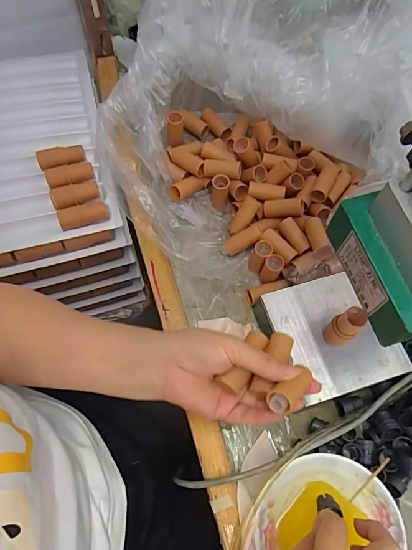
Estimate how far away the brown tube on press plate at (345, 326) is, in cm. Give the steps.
Opposite edges: (323, 339), (366, 314)
True span ≈ 4.8 cm
Apparent span = √((366 - 323)² + (339 - 314)²) = 50 px
Focal length ≈ 380 px
Distance = focal length × true span / apparent span = 380 × 4.8 / 50 = 36.5 cm
